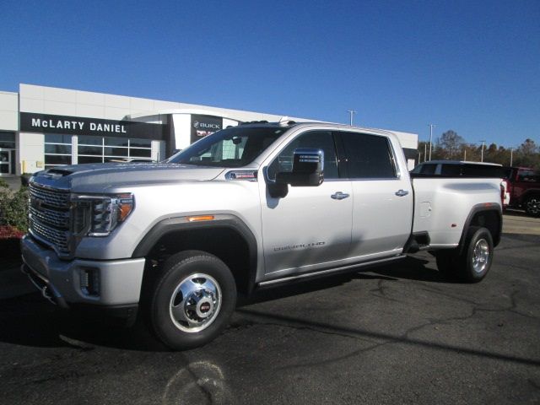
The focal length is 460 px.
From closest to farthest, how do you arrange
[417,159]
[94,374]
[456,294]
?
[94,374] → [456,294] → [417,159]

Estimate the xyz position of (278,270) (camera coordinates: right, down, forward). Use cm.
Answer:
(9, 66, 446)

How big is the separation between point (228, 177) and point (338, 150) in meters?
1.60

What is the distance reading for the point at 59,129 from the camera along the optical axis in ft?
102

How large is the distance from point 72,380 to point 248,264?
1.68m

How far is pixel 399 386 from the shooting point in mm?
3393

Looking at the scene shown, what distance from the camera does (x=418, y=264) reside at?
7777 mm

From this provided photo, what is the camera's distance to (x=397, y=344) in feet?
13.7

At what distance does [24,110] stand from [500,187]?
30.8 m

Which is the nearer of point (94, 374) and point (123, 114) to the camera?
point (94, 374)

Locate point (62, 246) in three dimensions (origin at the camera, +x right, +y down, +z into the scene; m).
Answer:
(-1.65, 0.35, 3.62)

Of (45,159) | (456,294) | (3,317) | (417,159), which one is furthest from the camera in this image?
(417,159)

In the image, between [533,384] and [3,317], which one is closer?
[533,384]

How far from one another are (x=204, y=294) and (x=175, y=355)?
21.7 inches

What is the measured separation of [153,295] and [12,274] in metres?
3.48

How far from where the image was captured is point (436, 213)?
5969 mm

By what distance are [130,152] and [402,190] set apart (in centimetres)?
3204

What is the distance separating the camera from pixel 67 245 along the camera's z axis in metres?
3.53

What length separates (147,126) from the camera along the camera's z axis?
1378 inches

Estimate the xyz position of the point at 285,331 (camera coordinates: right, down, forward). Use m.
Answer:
(0.15, 1.24, 4.40)

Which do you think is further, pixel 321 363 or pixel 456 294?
pixel 456 294

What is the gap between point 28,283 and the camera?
5637 mm

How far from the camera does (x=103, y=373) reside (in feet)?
11.3
